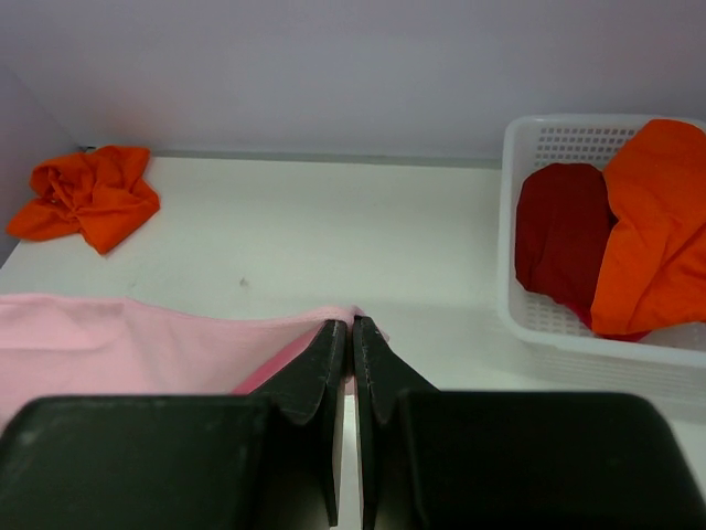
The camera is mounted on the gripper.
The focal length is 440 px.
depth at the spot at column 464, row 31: 0.56 m
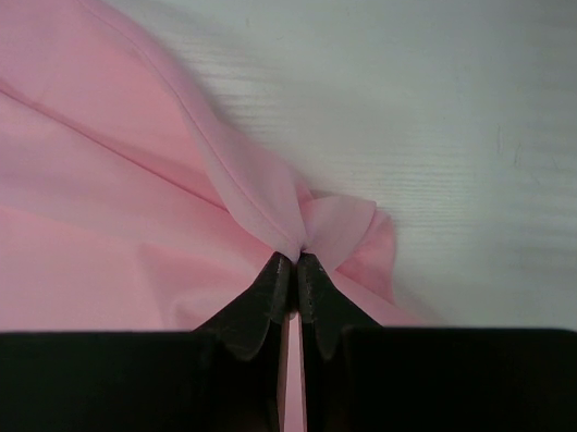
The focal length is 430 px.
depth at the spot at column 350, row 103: 0.22 m
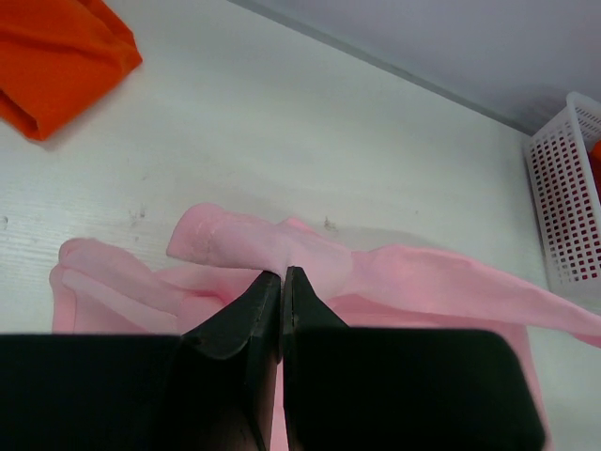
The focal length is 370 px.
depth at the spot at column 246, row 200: 0.37 m
